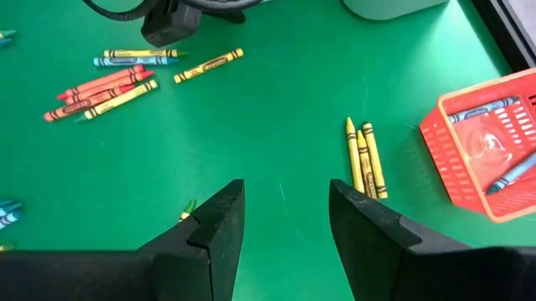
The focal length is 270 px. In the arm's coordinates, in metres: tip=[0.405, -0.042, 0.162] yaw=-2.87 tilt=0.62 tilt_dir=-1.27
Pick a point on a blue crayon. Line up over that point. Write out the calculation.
Blue crayon: at (503, 103)
Going straight down, the gripper lands at: (280, 210)
Gap right in the image: about 0.240 m
Gap up in the image: about 0.112 m
Image right, in the arm's axes = (cos(yaw), sin(yaw)) = (cos(-2.87), sin(-2.87)) = (-0.963, -0.268)
Image up, in the arm's axes = (-sin(yaw), cos(yaw)) = (0.268, -0.963)
Move = gap right * image right + gap up * image up = 0.240 * (-0.963, -0.268) + 0.112 * (0.268, -0.963) = (-0.201, -0.172) m
New position = tip + move = (0.405, -0.042) + (-0.201, -0.172) = (0.204, -0.214) m
Distance to move = sqrt((-0.201)^2 + (-0.172)^2) = 0.265 m
Lined up before the move (within 0.02 m)? 0.265 >= 0.02, so no
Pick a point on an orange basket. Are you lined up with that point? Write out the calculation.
Orange basket: at (481, 145)
Going straight down, the gripper lands at: (280, 210)
Gap right in the image: about 0.211 m
Gap up in the image: about 0.066 m
Image right, in the arm's axes = (cos(yaw), sin(yaw)) = (cos(-2.87), sin(-2.87)) = (-0.963, -0.268)
Image up, in the arm's axes = (-sin(yaw), cos(yaw)) = (0.268, -0.963)
Move = gap right * image right + gap up * image up = 0.211 * (-0.963, -0.268) + 0.066 * (0.268, -0.963) = (-0.186, -0.120) m
New position = tip + move = (0.405, -0.042) + (-0.186, -0.120) = (0.219, -0.162) m
Distance to move = sqrt((-0.186)^2 + (-0.120)^2) = 0.221 m
Lined up (within 0.02 m)? 0.221 >= 0.02, so no
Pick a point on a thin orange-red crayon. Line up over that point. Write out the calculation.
Thin orange-red crayon: at (138, 76)
Going straight down, the gripper lands at: (280, 210)
Gap right in the image: about -0.147 m
Gap up in the image: about 0.134 m
Image right, in the arm's axes = (cos(yaw), sin(yaw)) = (cos(-2.87), sin(-2.87)) = (-0.963, -0.268)
Image up, in the arm's axes = (-sin(yaw), cos(yaw)) = (0.268, -0.963)
Move = gap right * image right + gap up * image up = -0.147 * (-0.963, -0.268) + 0.134 * (0.268, -0.963) = (0.177, -0.090) m
New position = tip + move = (0.405, -0.042) + (0.177, -0.090) = (0.582, -0.132) m
Distance to move = sqrt(0.177^2 + (-0.090)^2) = 0.199 m
Lined up before the move (within 0.02 m)? 0.199 >= 0.02, so no
